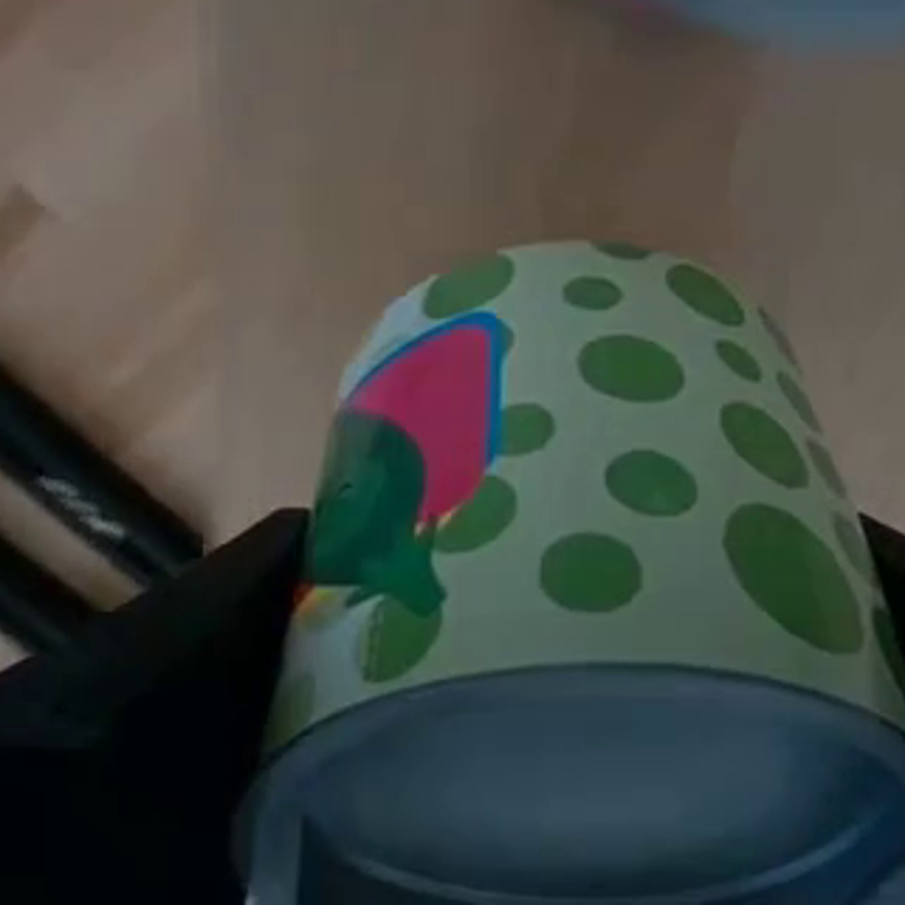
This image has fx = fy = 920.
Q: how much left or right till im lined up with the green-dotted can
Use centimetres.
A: 0.3 to the right
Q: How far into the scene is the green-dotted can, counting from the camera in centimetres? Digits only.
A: 7.1
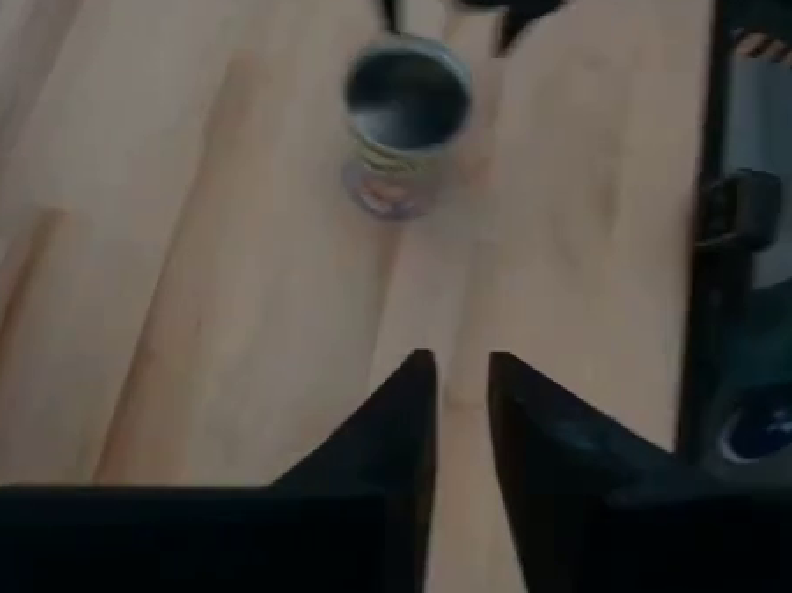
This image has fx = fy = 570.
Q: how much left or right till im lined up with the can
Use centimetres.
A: 1.6 to the left
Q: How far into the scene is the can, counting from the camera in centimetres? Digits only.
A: 30.3
